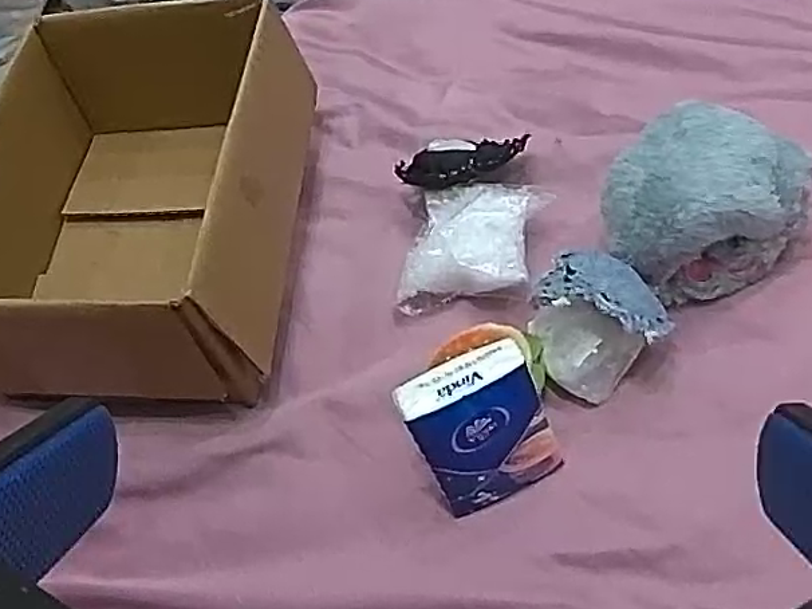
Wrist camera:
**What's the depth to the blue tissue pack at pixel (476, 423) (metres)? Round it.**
It's 0.37 metres away.

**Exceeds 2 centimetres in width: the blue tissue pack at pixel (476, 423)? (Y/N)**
Y

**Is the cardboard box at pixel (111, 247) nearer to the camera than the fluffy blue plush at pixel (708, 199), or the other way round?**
The fluffy blue plush, by the look of it.

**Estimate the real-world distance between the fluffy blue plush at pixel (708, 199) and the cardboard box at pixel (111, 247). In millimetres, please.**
326 millimetres

